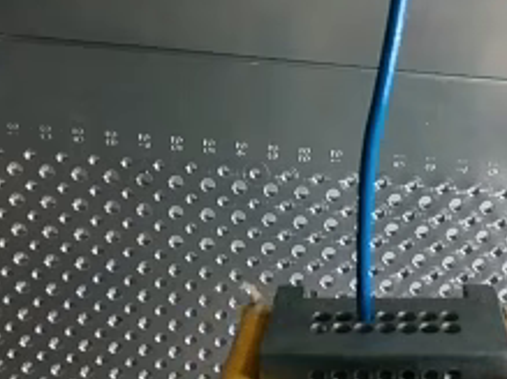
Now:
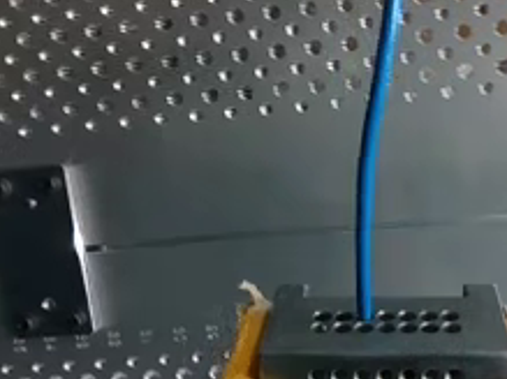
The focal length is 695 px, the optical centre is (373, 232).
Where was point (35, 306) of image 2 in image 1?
out of view
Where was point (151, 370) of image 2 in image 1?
[15, 163]
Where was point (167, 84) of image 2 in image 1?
out of view
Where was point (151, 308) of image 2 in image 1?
[20, 102]
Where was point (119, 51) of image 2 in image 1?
out of view
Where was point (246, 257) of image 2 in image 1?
[120, 68]
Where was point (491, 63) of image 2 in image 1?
out of view
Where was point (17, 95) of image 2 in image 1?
out of view
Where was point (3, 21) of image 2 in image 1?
out of view
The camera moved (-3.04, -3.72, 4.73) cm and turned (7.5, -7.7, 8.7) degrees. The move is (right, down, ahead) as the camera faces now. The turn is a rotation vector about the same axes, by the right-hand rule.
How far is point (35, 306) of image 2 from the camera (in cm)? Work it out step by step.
In image 1: out of view, so can't triangulate
Depth: about 41.2 cm
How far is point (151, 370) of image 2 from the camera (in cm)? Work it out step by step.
In image 1: (15, 163)
Lens distortion: small
With the camera's turn undone = (15, 163) rotated by (-7.5, 7.7, -8.7) degrees = (127, 300)
Shift in y = 300 - 370 = -70 px
Pixels from centre = 300 - 232 = 68 px
Depth = (focal length * move down - pixels from centre * move ahead) / shift = (695 * (-3.72) - 68 * 4.73) / (-70) = (-2585.4 - 321.64) / (-70) = -2907.04 / (-70) = 41.5 cm
